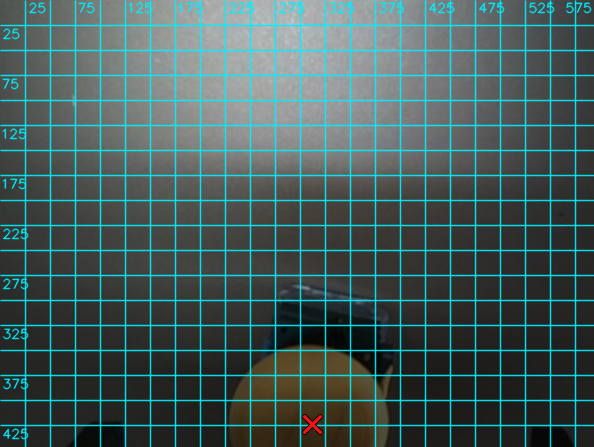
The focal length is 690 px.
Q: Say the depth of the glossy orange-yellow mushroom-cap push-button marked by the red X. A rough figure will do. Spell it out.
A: Sixteen centimetres.
